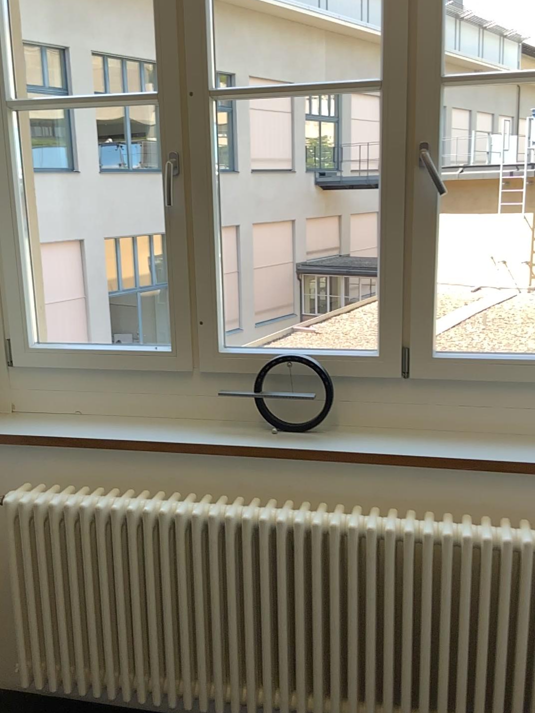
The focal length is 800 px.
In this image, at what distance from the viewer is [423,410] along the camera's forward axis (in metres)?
2.27

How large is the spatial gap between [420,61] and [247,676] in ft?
5.56

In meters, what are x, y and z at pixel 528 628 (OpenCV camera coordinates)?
(0.64, 0.66, 1.96)

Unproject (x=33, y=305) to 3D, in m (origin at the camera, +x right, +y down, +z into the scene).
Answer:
(-0.80, -0.17, 2.70)

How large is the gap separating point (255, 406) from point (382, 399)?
0.38 metres

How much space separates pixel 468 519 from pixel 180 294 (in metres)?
0.99

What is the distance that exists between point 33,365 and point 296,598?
1077mm

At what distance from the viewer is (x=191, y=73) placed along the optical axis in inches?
84.4

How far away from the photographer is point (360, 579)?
82.8 inches

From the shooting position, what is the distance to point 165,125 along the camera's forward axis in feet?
7.14

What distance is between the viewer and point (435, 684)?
2.13 metres

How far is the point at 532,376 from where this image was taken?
86.2 inches

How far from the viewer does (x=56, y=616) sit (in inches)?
89.2

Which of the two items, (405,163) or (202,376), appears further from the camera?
(202,376)

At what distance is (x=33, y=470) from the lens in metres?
2.36

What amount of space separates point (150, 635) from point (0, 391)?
891 millimetres

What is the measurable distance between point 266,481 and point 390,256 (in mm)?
695

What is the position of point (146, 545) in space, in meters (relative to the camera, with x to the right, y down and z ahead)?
(-0.33, 0.51, 2.15)

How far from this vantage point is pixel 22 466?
2.37 metres
